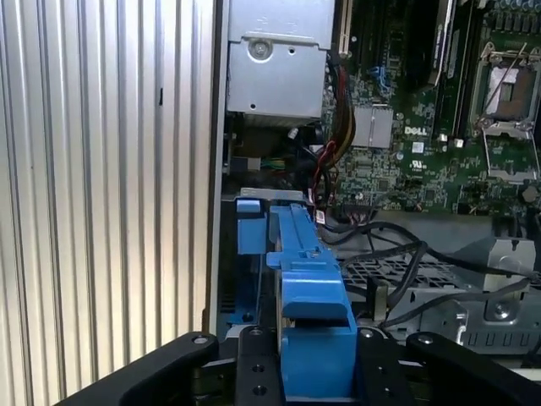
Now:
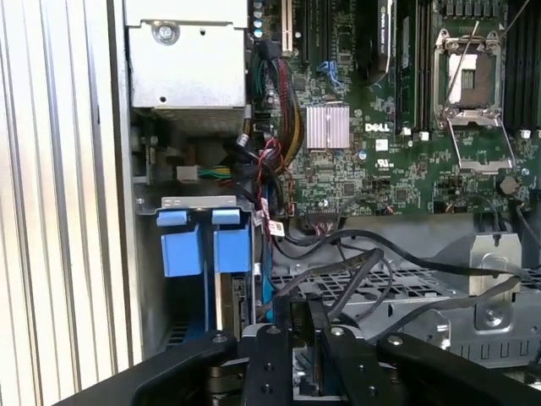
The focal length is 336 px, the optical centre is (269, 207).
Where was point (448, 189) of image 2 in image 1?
[473, 193]
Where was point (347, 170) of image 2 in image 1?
[384, 168]
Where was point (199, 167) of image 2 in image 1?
[261, 159]
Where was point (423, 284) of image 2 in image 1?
[441, 276]
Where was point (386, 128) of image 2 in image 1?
[424, 132]
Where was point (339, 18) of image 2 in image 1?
[393, 24]
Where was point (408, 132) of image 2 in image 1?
[445, 138]
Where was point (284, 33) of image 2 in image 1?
[342, 36]
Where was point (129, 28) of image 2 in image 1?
[231, 43]
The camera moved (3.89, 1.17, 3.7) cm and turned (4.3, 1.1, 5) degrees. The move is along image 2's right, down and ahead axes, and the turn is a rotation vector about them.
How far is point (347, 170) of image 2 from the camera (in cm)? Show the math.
Match in image 1: (384, 168)
Lens distortion: small
Corrected for the turn = (384, 168) rotated by (-4.3, -1.1, -5) degrees = (373, 184)
Disparity in x = 373 - 347 = 26 px
Pixels from centre = 373 - 269 = 104 px
Depth = (focal length * move right - pixels from centre * move ahead) / disparity = (336 * 3.89 - 104 * 3.7) / 26 = (1307.04 - 384.8) / 26 = 922.24 / 26 = 35.5 cm
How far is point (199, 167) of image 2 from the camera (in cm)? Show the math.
Match in image 1: (261, 159)
Lens distortion: small
Corrected for the turn = (261, 159) rotated by (-4.3, -1.1, -5) degrees = (252, 186)
Disparity in x = 252 - 199 = 53 px
Pixels from centre = 252 - 269 = -17 px
Depth = (focal length * move right - pixels from centre * move ahead) / disparity = (336 * 3.89 - (-17) * 3.7) / 53 = (1307.04 - (-62.9)) / 53 = 1369.94 / 53 = 25.8 cm
